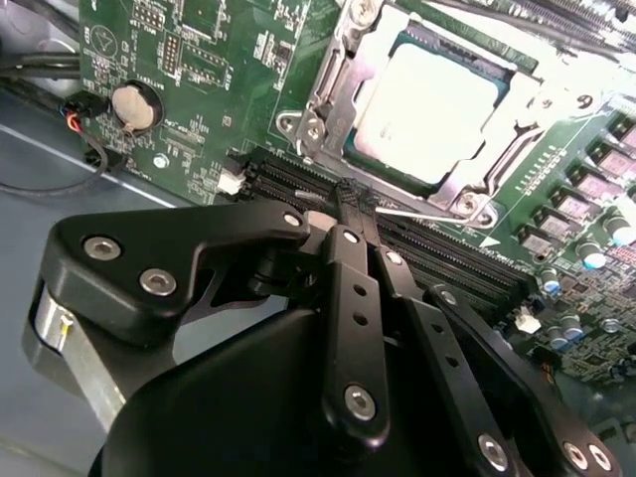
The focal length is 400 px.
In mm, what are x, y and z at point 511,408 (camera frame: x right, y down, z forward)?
(45, 40, 91)

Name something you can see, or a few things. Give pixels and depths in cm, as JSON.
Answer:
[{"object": "cpu cover", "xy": [333, 99], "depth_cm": 14.9}, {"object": "thin silvery locking lever", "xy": [417, 215], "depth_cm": 16.9}, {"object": "coin battery", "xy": [132, 104], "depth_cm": 17.2}]

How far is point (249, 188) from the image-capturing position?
176 millimetres

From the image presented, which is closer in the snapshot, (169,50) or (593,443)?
(593,443)

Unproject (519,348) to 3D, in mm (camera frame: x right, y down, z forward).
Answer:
(108, 59, 208)

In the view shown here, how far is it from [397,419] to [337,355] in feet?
0.056

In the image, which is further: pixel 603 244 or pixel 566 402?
pixel 566 402

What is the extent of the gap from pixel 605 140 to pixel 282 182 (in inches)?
4.96

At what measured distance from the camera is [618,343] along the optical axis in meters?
0.191

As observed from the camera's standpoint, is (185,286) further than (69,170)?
No

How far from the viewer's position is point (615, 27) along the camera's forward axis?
0.394ft

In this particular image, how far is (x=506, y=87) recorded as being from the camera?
133 millimetres

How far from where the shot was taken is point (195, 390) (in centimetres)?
6.0

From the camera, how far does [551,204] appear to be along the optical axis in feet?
0.520

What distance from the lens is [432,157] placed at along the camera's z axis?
152 millimetres

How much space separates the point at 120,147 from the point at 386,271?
152mm

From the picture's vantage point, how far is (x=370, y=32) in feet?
0.438

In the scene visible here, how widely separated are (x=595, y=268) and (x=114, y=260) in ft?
0.615
